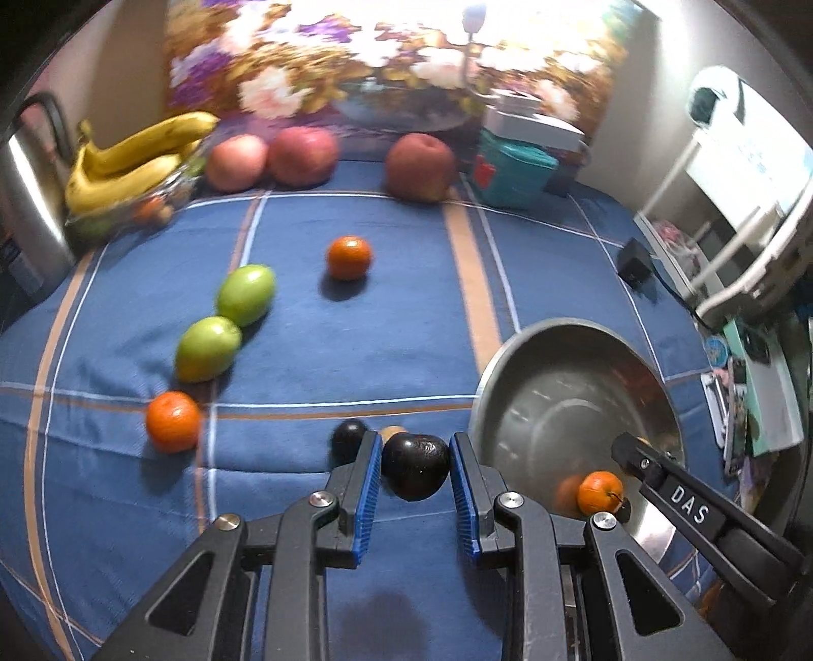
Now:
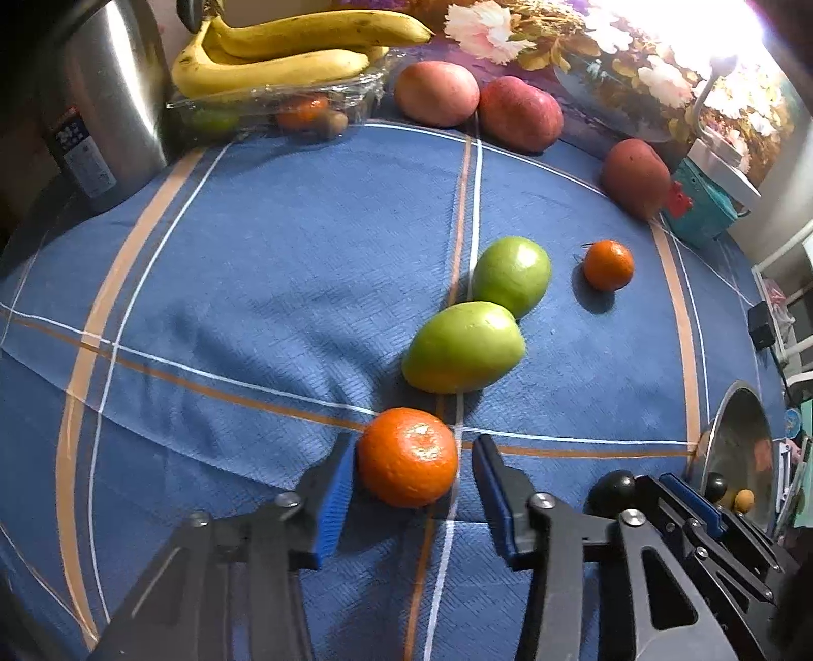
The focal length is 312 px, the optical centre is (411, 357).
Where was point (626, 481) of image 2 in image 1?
[349, 431]
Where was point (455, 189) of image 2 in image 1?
[236, 240]
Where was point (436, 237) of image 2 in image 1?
[214, 281]
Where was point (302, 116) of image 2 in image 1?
[145, 214]
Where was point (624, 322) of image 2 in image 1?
[379, 299]
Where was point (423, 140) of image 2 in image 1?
[222, 208]
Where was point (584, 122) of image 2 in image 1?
[374, 137]
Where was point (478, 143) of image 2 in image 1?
[266, 194]
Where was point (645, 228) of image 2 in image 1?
[434, 210]
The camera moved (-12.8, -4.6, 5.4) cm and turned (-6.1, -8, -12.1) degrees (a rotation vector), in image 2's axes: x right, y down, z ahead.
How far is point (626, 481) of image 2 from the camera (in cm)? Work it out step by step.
Match in image 1: (349, 431)
Lens distortion: too large to triangulate
Depth by eye ~ 12.3 cm
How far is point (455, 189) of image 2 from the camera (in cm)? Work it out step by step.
Match in image 1: (236, 240)
Lens distortion: too large to triangulate
Depth by eye ~ 18.7 cm
